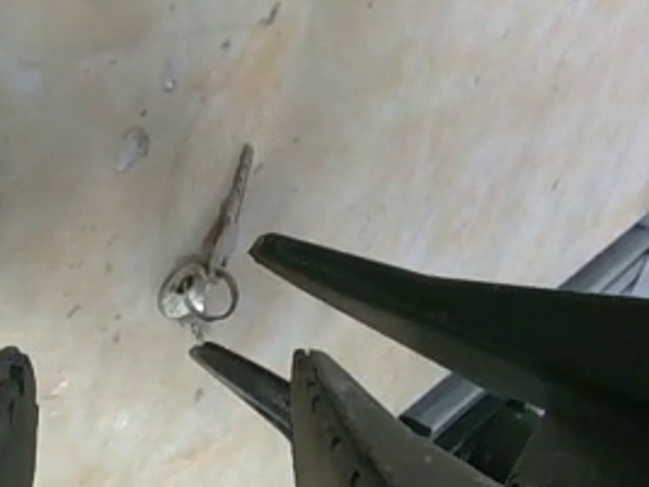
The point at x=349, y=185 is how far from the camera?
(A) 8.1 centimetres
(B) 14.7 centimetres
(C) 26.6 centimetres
C

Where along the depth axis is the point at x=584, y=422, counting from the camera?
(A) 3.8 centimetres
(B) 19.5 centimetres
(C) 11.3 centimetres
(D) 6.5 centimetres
B

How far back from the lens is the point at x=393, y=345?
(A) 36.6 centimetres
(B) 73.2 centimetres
A

